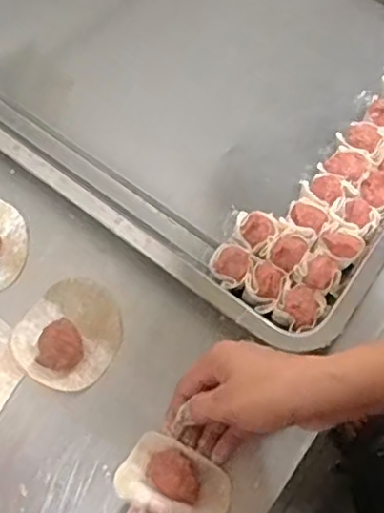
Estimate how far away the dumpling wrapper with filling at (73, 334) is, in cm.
49.8
